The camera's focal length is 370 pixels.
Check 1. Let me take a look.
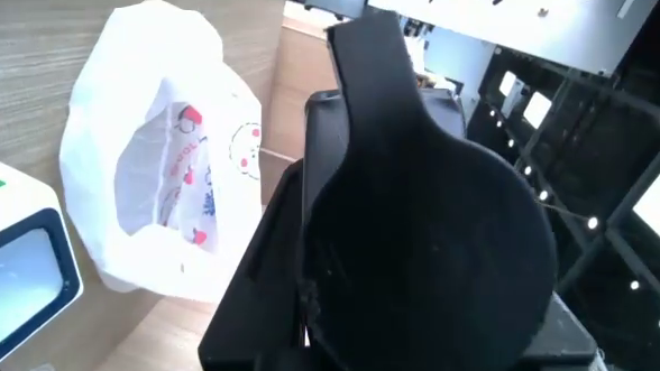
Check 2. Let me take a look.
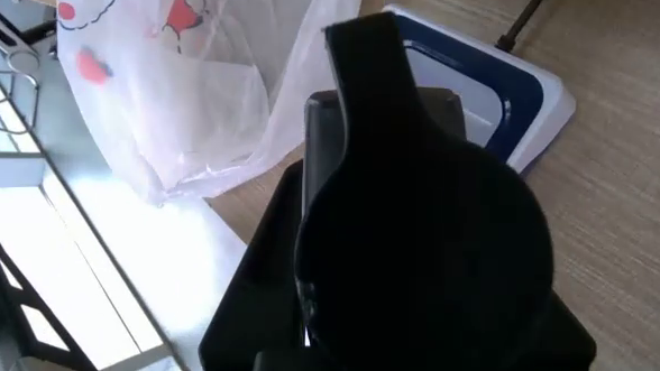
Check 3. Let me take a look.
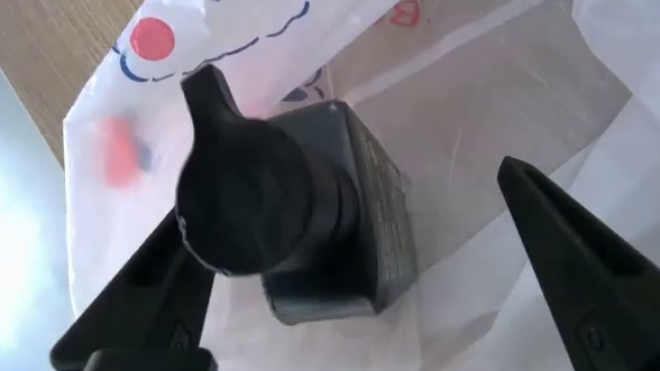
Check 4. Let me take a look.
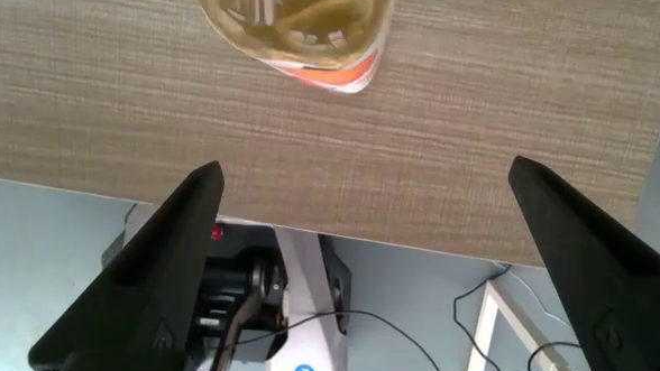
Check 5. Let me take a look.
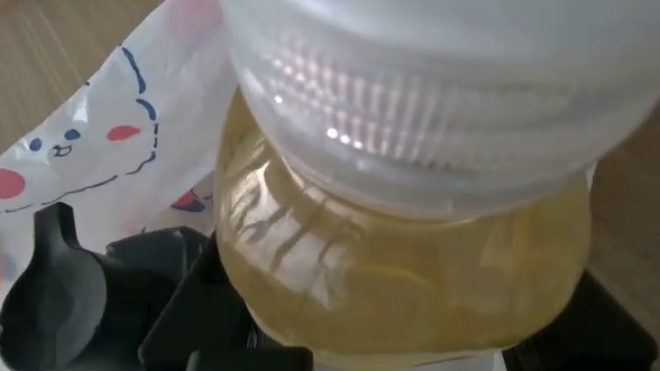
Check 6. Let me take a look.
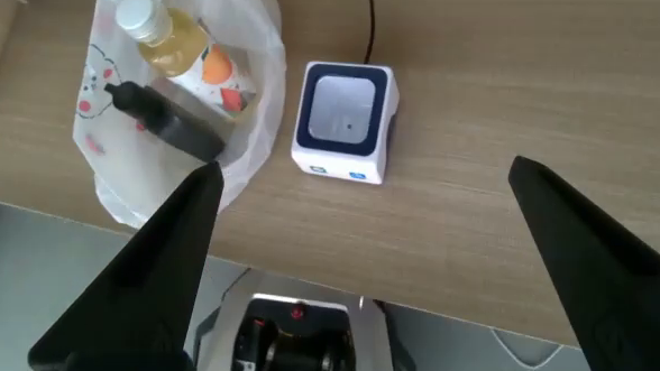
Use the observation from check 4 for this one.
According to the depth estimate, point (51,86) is 24 centimetres from the camera.
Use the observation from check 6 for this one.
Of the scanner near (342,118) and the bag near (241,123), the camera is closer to the scanner.
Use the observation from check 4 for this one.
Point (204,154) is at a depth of 25 centimetres.
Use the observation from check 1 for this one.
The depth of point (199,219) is 50 centimetres.
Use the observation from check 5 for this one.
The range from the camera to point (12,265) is 15 centimetres.
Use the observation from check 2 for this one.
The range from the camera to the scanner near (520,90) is 16 centimetres.
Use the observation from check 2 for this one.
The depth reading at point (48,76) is 249 centimetres.
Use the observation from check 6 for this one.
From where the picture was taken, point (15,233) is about 144 centimetres away.
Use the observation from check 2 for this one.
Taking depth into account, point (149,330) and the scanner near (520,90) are 221 centimetres apart.
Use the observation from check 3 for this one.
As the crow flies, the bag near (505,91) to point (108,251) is 19 centimetres.
